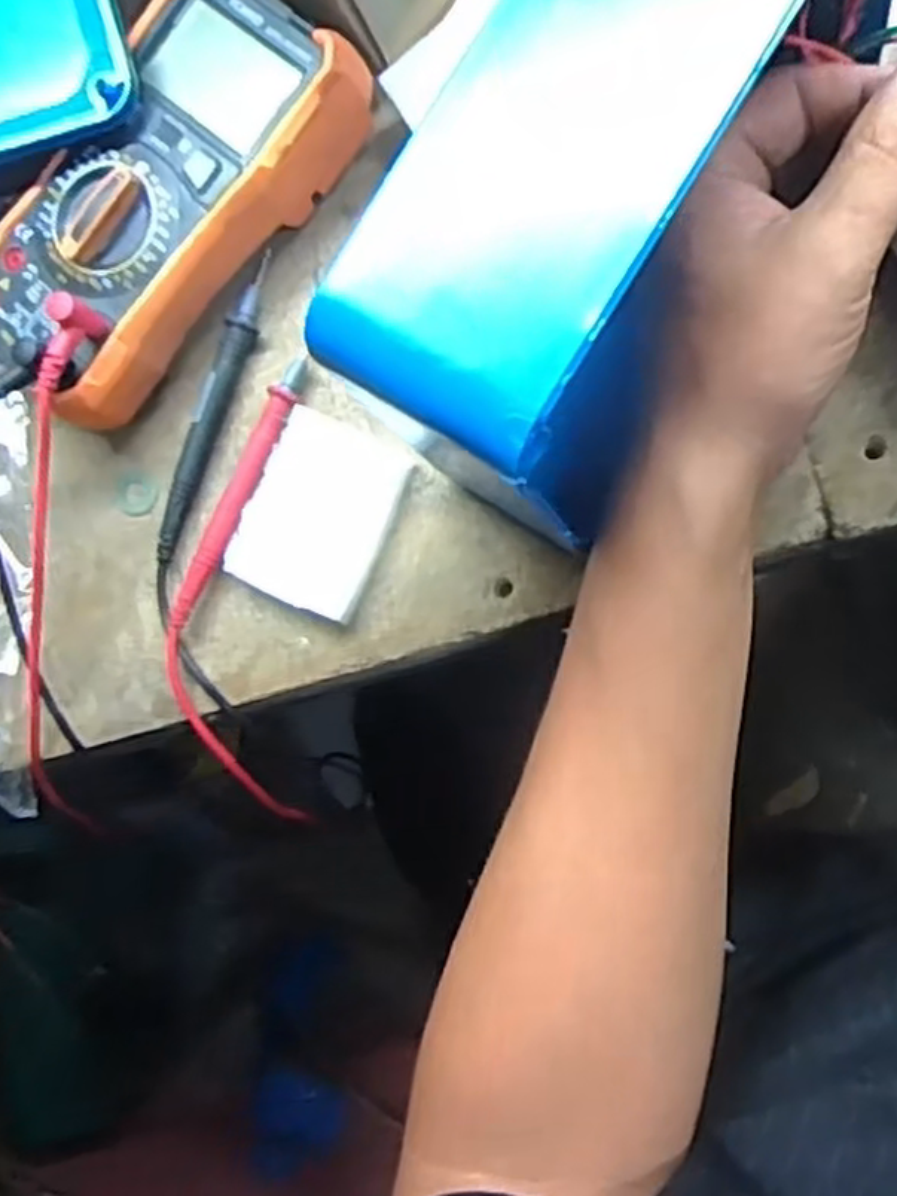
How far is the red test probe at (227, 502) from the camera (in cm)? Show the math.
Edges: (305, 357), (166, 637)
Real size ≈ 12.2 cm
Size in the image = √((305 - 166)² + (637 - 357)²) = 313 px
Focal length ≈ 1050 px
Distance from the camera = focal length × real size / size in the image = 1050 × 12.2 / 313 = 40.9 cm
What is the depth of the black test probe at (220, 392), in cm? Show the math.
Edges: (266, 257), (159, 566)
Real size ≈ 12.9 cm
Size in the image = √((266 - 159)² + (566 - 257)²) = 327 px
Distance from the camera = focal length × real size / size in the image = 1050 × 12.9 / 327 = 41.4 cm
